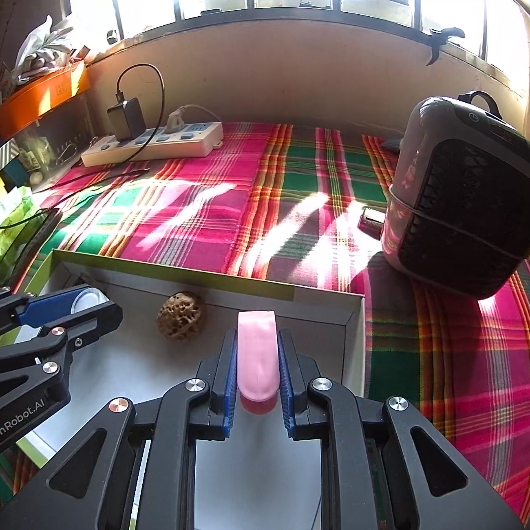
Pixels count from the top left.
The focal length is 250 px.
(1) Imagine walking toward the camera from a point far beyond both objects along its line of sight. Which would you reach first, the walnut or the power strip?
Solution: The power strip.
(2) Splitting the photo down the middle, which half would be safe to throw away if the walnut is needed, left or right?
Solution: Right.
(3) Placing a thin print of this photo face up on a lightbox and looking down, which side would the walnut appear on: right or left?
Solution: Left.
